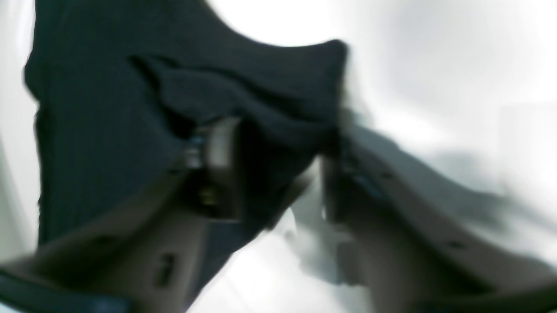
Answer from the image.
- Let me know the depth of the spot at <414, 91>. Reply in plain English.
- The camera sees the spot at <414, 91> at a depth of 11.2 centimetres.
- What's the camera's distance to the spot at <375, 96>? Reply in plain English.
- The spot at <375, 96> lies at roughly 12.0 centimetres from the camera.
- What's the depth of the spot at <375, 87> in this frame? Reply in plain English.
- The spot at <375, 87> sits 11.9 centimetres from the camera.
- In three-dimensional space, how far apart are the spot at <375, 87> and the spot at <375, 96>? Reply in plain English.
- The 3D distance between the spot at <375, 87> and the spot at <375, 96> comes to 0.4 centimetres.
